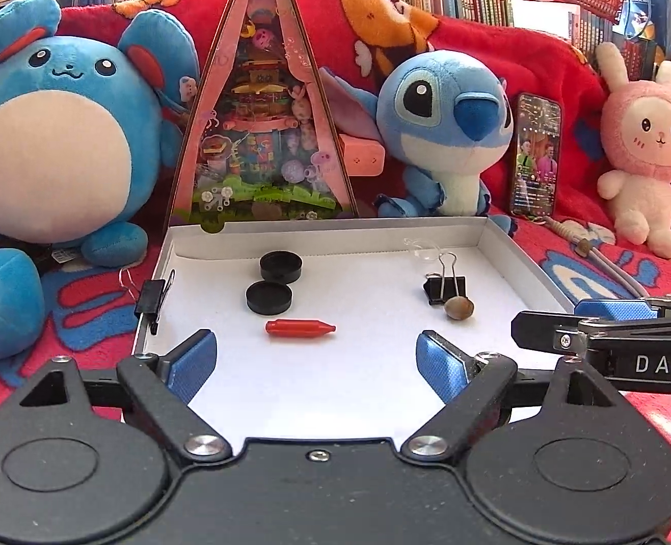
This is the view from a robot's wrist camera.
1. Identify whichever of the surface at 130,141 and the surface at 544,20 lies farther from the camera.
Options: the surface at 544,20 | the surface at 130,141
the surface at 544,20
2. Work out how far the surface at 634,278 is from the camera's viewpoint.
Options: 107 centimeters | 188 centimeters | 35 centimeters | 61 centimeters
35 centimeters
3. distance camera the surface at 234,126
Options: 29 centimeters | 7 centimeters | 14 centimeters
29 centimeters
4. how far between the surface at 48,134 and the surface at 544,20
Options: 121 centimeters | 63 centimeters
63 centimeters
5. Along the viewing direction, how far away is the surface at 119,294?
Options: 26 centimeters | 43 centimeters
26 centimeters
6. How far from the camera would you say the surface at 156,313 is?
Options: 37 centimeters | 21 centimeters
21 centimeters
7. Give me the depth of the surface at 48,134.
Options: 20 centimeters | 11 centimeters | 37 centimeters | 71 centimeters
20 centimeters
